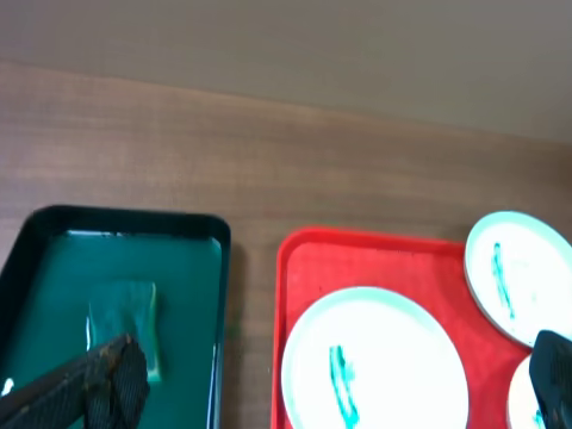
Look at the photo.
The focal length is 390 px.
To look directly at the green sponge near column 122, row 299, should a person sharing the camera's viewpoint turn left or right?
Left
Does hugging the left side of the frame give less or more clearance from the dark green tray near column 85, row 246 than hugging the right side?
Less
